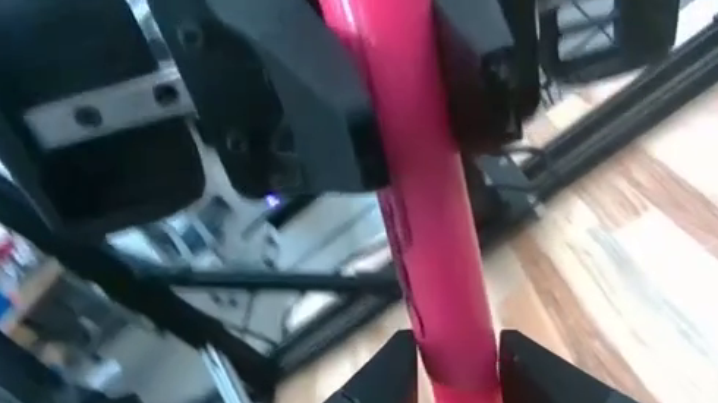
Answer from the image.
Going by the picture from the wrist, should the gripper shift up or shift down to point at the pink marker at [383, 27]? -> Up.
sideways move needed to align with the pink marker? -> 1.5 cm left.
